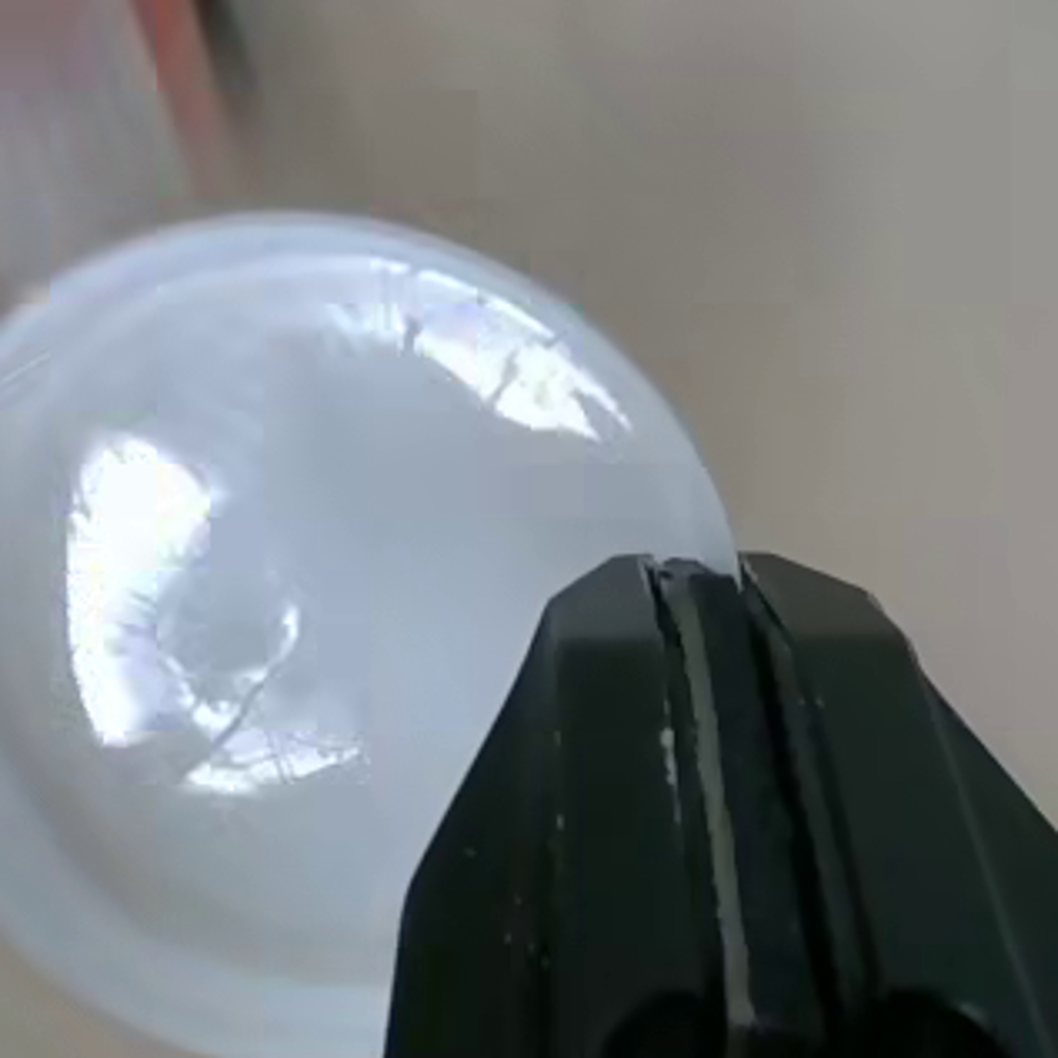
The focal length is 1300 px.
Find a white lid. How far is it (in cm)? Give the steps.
Pixel: (238, 515)
Opposite edges: (10, 937), (490, 262)
Apparent size = √((490 - 10)² + (937 - 262)²) = 828 px
Real size ≈ 6.8 cm
Distance from the camera = focal length × real size / apparent size = 1300 × 6.8 / 828 = 10.7 cm
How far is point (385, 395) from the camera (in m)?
0.113
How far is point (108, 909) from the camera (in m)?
0.104
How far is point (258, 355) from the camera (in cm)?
11.3
